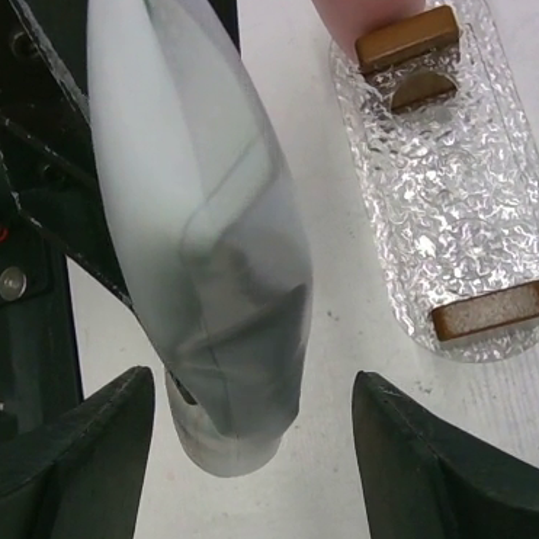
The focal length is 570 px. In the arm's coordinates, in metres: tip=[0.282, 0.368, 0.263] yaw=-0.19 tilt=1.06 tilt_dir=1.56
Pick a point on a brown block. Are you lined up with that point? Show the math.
Brown block: pixel (430, 31)
Going straight down, the gripper lands at: (374, 400)
Error right in the picture ≈ 0.050 m
Error up in the picture ≈ 0.210 m
Picture right, in the arm's axes = (cos(yaw), sin(yaw)) = (cos(-0.19), sin(-0.19)) = (0.982, -0.189)
Picture up, in the arm's axes = (-sin(yaw), cos(yaw)) = (0.189, 0.982)
Move = error right × picture right + error up × picture up = 0.050 × (0.982, -0.189) + 0.210 × (0.189, 0.982) = (0.089, 0.197) m
New position = tip + move = (0.282, 0.368) + (0.089, 0.197) = (0.371, 0.565) m
Length of the move = √(0.089² + 0.197²) = 0.216 m
Lined up (within 0.02 m)? 0.216 ≥ 0.02, so no
